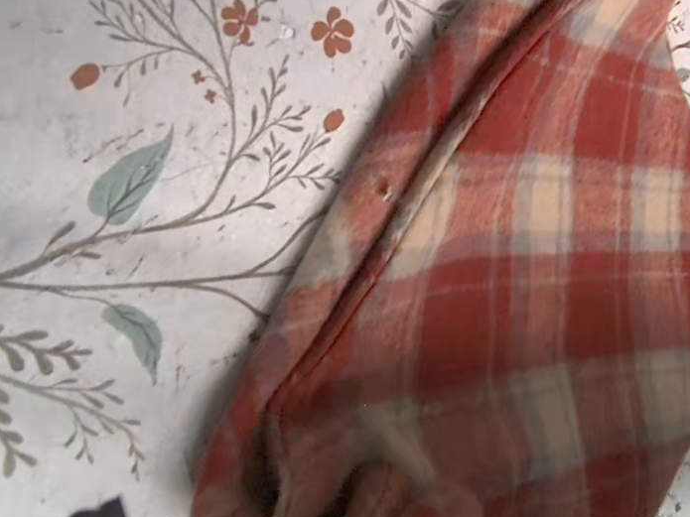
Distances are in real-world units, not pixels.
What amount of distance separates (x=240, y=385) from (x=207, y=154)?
0.070 meters

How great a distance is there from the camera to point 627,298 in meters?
0.331

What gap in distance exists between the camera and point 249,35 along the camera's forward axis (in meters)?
0.214

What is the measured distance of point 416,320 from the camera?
26.3cm

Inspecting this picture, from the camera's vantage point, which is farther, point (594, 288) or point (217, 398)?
point (594, 288)

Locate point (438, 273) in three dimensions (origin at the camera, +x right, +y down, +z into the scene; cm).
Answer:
(3.8, 0.4, 26.5)

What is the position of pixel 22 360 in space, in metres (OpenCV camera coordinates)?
(-0.085, 0.024, 0.195)

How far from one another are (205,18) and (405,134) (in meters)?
0.079

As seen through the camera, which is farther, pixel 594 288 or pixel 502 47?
pixel 594 288

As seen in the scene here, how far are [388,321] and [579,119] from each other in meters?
0.128

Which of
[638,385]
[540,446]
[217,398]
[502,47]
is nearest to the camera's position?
[217,398]

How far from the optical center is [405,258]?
0.252 metres

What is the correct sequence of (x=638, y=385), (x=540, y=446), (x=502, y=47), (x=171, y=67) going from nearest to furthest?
(x=171, y=67), (x=502, y=47), (x=540, y=446), (x=638, y=385)

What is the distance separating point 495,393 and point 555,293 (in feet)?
0.171

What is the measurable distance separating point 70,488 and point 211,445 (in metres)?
0.040

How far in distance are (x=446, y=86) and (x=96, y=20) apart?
122mm

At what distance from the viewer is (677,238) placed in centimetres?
34.6

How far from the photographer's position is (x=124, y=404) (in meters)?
0.213

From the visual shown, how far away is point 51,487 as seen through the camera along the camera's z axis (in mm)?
205

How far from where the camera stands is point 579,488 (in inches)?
12.63

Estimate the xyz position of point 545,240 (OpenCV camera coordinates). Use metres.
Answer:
(0.092, -0.008, 0.298)

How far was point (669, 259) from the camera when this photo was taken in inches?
13.59

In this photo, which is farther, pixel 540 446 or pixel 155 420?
pixel 540 446
